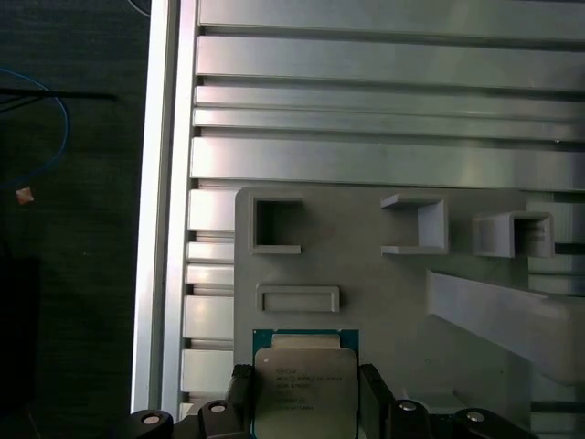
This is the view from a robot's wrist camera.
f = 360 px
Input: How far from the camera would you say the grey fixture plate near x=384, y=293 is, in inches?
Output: 10.4 in.
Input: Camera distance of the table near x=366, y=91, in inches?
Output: 10.9 in.
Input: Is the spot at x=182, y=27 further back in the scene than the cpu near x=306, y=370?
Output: Yes.
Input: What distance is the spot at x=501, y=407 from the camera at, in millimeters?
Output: 262 mm.
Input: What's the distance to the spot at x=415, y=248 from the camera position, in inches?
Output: 8.9 in.
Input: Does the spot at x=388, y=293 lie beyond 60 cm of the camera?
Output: No.
